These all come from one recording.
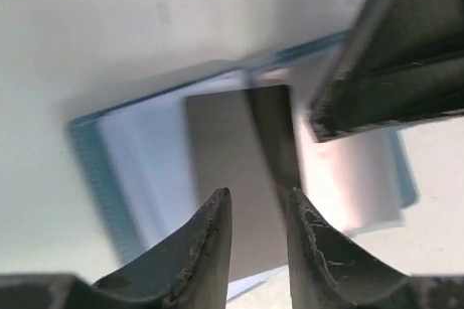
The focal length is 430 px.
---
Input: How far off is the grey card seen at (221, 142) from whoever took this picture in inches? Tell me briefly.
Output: 7.6 inches.
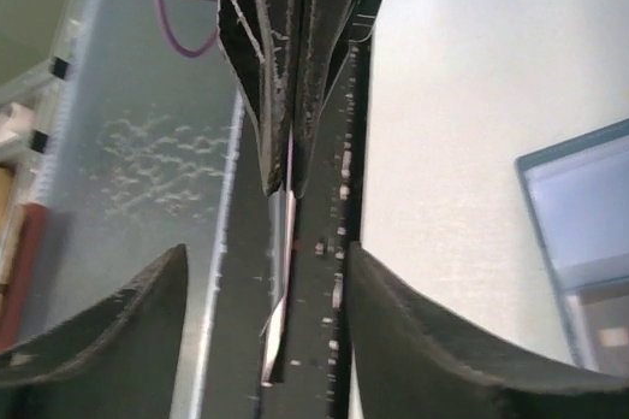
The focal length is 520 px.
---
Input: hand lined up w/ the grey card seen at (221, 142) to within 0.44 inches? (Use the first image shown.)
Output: No
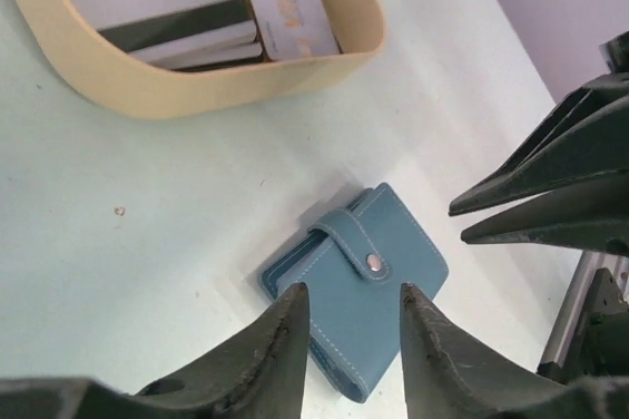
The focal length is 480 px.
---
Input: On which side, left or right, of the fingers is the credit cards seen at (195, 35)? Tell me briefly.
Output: The credit cards seen at (195, 35)? left.
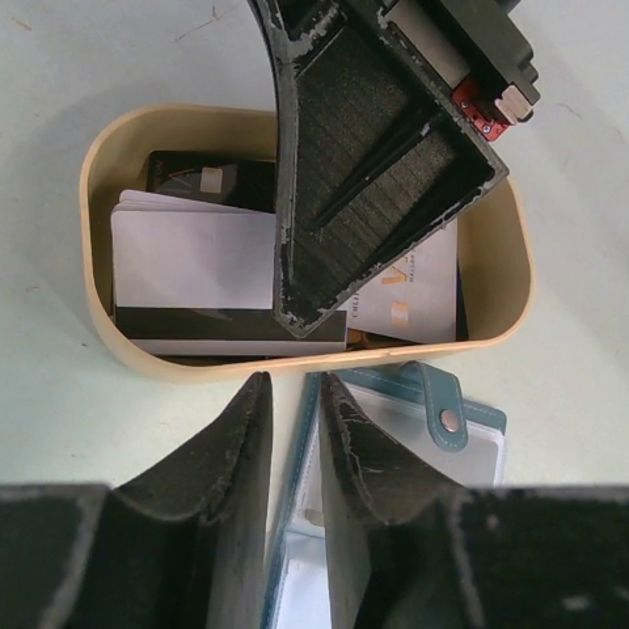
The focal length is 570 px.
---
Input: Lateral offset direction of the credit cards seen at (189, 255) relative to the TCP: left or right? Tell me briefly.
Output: Left, no doubt.
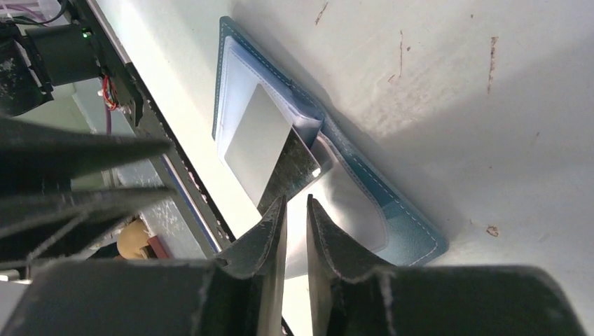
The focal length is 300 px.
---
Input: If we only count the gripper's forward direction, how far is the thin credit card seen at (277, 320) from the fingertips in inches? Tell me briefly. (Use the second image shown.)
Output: 3.6 inches forward.
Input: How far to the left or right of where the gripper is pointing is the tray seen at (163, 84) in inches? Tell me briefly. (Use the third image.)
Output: I'd say 2.9 inches to the left.
